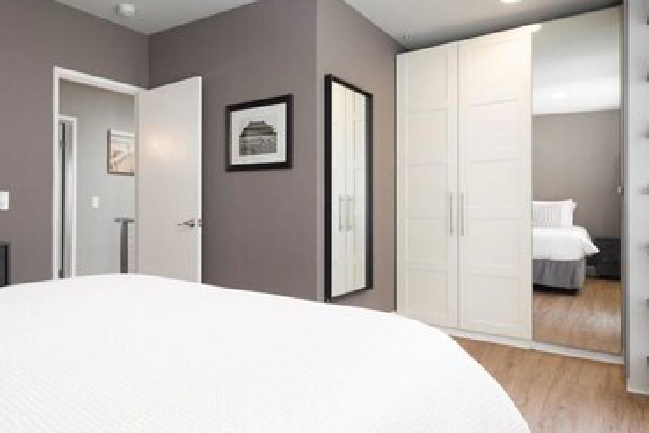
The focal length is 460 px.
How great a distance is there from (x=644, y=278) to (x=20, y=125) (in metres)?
3.91

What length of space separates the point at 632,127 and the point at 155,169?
10.4ft

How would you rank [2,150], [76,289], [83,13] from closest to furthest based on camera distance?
1. [76,289]
2. [2,150]
3. [83,13]

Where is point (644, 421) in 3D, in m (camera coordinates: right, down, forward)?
(1.56, 1.03, 2.65)

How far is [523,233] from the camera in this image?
12.4 ft

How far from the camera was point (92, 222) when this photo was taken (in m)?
4.81

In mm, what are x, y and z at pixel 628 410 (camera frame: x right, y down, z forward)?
(1552, 1022, 2771)

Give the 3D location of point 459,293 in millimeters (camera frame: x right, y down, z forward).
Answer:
(1047, 620, 4027)

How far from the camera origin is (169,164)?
3.54 m

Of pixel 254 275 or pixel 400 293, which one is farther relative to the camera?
pixel 400 293

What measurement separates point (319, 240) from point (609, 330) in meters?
2.12

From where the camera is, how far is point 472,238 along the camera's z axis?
3962 mm

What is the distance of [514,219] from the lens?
3791 mm

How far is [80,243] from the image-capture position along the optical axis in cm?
462

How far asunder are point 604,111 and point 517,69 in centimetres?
67

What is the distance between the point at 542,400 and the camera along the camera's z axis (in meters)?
2.84

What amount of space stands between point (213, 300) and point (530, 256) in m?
2.96

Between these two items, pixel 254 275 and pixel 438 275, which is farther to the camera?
pixel 438 275

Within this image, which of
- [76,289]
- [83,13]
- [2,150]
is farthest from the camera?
[83,13]

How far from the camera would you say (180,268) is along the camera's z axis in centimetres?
344

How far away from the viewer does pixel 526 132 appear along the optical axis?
12.2 ft

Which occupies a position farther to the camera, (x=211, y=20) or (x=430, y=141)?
(x=430, y=141)

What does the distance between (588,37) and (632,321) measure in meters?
1.93
